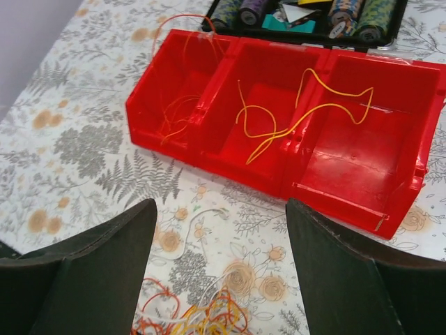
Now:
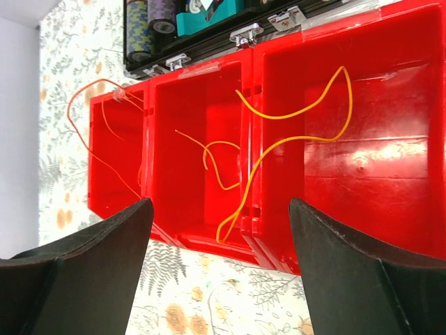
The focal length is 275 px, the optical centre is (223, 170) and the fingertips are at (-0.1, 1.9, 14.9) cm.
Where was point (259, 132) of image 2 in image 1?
[318, 94]
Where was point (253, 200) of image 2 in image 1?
[299, 131]
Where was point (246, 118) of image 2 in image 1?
[307, 86]
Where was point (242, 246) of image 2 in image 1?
[259, 172]
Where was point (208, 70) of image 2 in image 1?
[297, 49]
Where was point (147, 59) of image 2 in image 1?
[226, 29]
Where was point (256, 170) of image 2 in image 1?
[308, 114]
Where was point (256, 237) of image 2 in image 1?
[290, 156]
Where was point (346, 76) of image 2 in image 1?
[371, 95]
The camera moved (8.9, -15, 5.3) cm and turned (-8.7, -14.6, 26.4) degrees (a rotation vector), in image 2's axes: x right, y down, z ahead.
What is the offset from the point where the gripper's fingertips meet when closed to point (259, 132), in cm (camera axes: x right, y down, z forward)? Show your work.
In image 1: (318, 94)
Lens distortion: small
With the camera's turn undone = (318, 94) rotated by (8.7, 14.6, -26.4) degrees = (348, -24)
Shift in y = -24 - 132 = -156 px
Pixels from centre = -24 - 170 = -194 px
Depth = (focal length * move down - pixels from centre * move ahead) / shift = (275 * (-15) - (-194) * 5.3) / (-156) = (-4125 - (-1028.2)) / (-156) = -3096.8 / (-156) = 19.9 cm
Right of the camera = (x - centre x) * depth / focal length = (259 - 223) * 19.9 / 275 = 2.6 cm
Down from the camera = (y - centre y) * depth / focal length = (132 - 170) * 19.9 / 275 = -2.7 cm
Offset = (right, down, depth) - fingertips = (2.6, -2.7, 19.9) - (-0.1, 1.9, 14.9) = (2.7, -4.6, 5.0) cm
Between the fingers? no
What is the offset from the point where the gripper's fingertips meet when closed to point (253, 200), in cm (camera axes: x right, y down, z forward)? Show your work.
In image 1: (299, 131)
Lens distortion: small
With the camera's turn undone = (299, 131) rotated by (8.7, 14.6, -26.4) degrees = (344, 30)
Shift in y = 30 - 200 = -170 px
Pixels from centre = 30 - 170 = -140 px
Depth = (focal length * move down - pixels from centre * move ahead) / shift = (275 * (-15) - (-140) * 5.3) / (-170) = (-4125 - (-742)) / (-170) = -3383 / (-170) = 19.9 cm
Right of the camera = (x - centre x) * depth / focal length = (253 - 223) * 19.9 / 275 = 2.2 cm
Down from the camera = (y - centre y) * depth / focal length = (200 - 170) * 19.9 / 275 = 2.2 cm
Offset = (right, down, depth) - fingertips = (2.2, 2.2, 19.9) - (-0.1, 1.9, 14.9) = (2.3, 0.3, 5.0) cm
Between the fingers? no
